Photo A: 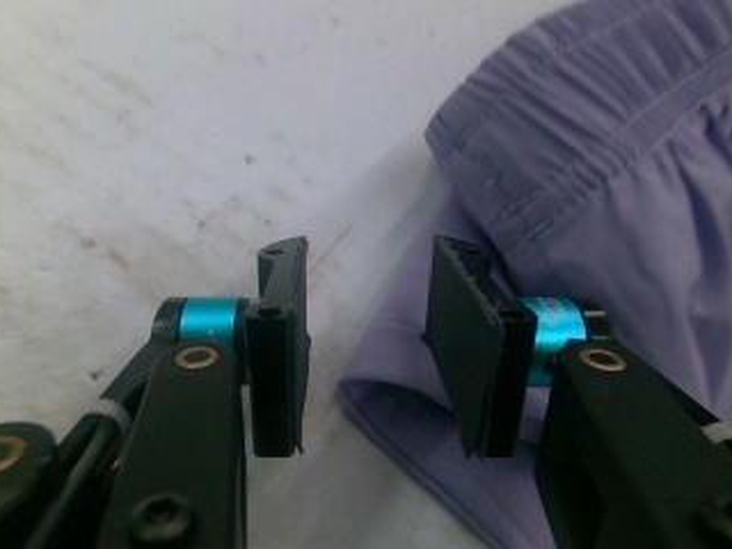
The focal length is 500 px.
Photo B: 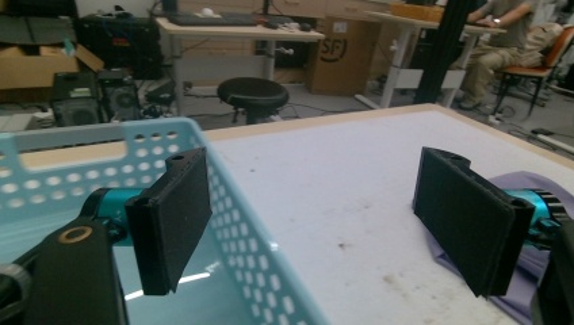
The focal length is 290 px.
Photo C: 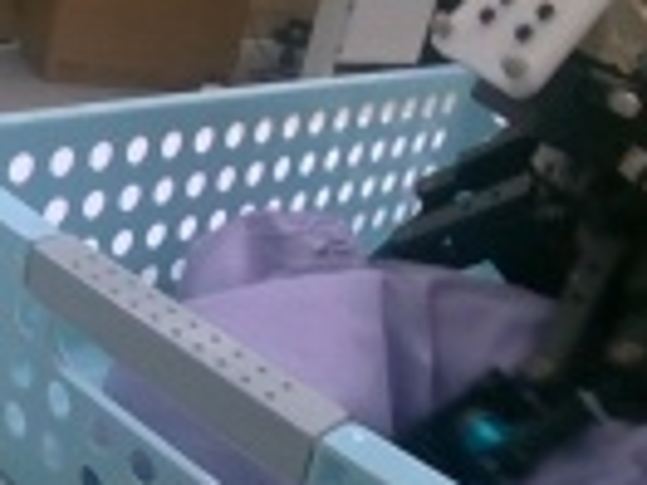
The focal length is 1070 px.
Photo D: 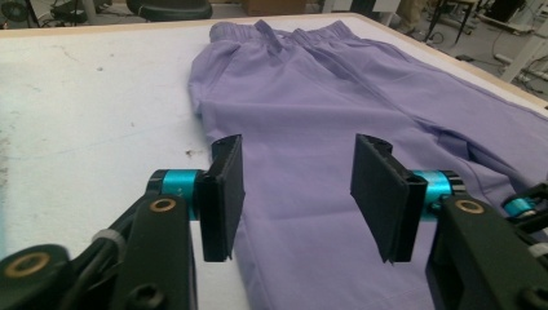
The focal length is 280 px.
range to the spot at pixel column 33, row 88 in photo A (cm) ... 12
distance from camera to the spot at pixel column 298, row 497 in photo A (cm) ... 9
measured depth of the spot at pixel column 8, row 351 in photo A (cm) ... 9
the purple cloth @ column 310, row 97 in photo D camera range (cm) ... 31
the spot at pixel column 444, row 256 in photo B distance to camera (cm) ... 29
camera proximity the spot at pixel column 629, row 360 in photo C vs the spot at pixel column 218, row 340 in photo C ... spot at pixel column 218, row 340 in photo C
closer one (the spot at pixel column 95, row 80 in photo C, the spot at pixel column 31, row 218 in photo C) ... spot at pixel column 31, row 218 in photo C
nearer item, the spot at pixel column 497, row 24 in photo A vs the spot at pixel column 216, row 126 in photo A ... spot at pixel column 216, row 126 in photo A
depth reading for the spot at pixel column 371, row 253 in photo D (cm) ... 18
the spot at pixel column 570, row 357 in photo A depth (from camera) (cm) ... 7
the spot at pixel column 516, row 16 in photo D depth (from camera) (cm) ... 318
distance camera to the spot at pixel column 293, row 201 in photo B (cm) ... 34
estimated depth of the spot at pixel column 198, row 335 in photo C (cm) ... 21
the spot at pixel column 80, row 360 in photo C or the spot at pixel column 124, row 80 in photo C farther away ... spot at pixel column 124, row 80 in photo C
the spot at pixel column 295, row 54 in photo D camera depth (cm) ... 38
